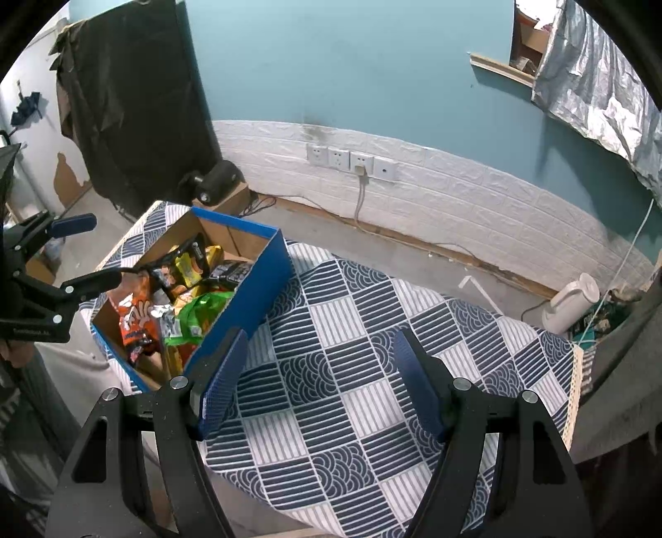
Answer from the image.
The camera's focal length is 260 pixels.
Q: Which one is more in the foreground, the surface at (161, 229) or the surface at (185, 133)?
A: The surface at (161, 229).
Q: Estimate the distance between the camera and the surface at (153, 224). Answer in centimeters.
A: 59.0cm.
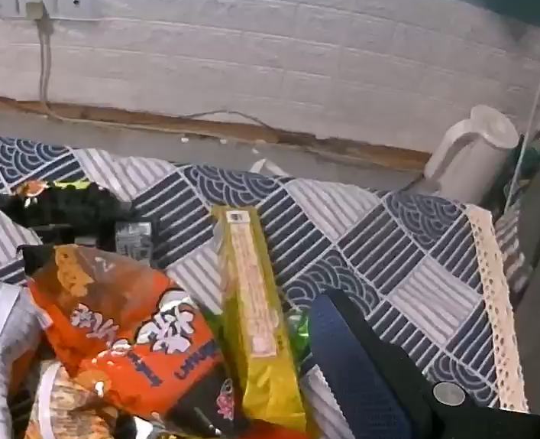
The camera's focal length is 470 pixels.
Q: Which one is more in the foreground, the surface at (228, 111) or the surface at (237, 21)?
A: The surface at (237, 21).
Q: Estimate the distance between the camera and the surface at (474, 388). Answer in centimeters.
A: 37.8cm.
